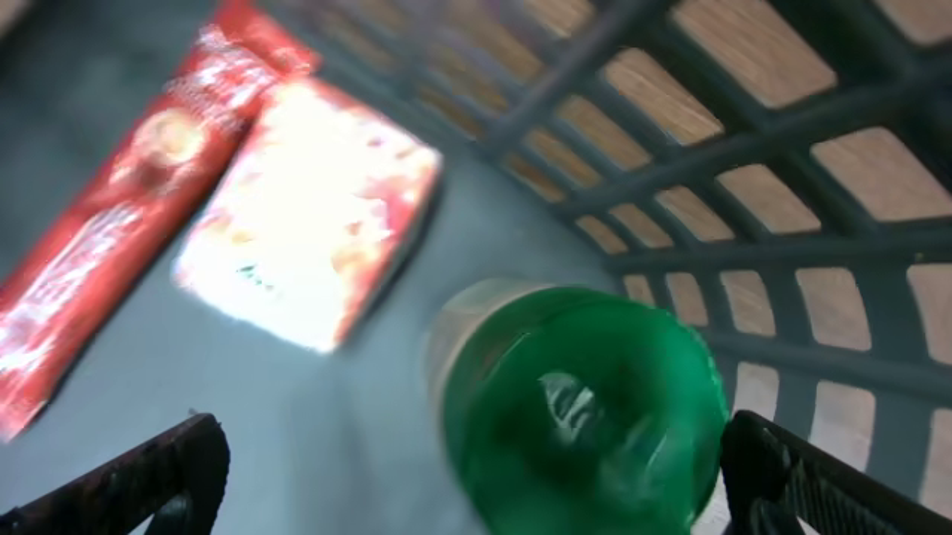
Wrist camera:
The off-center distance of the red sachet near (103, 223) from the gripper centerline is 11.8 cm to the left.
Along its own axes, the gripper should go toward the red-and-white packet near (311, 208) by 5.4 cm to the left and 2.0 cm up.
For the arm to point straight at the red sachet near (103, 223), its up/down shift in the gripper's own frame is 1.8 cm up.
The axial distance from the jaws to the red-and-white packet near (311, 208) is 7.9 cm.
